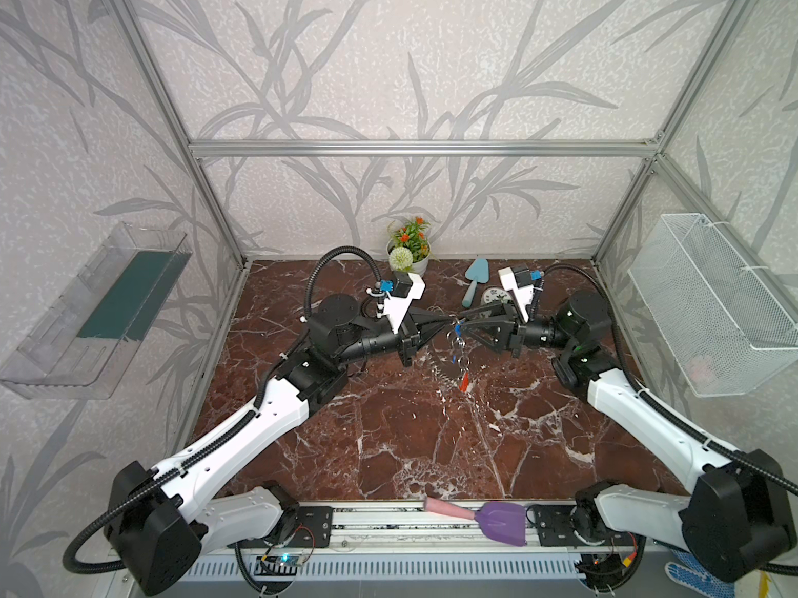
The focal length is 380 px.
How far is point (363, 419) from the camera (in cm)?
89.6
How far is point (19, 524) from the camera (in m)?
0.560
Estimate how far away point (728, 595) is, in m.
0.671
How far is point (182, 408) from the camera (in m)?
0.961
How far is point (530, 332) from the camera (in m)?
0.634
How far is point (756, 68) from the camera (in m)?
0.731
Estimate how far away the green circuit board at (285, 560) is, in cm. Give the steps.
Actual span ≈ 7.5 cm
Opposite edges: (266, 560), (304, 560)
Span in pixels = 304 - 266 = 38 px
Distance from the camera = focal length · actual span / span in pixels = 380 · 7.5 / 38 = 75.0 cm
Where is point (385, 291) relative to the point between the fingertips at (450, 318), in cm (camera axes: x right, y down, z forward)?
-10.5, -4.7, -7.5
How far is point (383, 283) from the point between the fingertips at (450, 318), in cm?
15.2
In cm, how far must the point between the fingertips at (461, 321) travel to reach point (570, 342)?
17.9
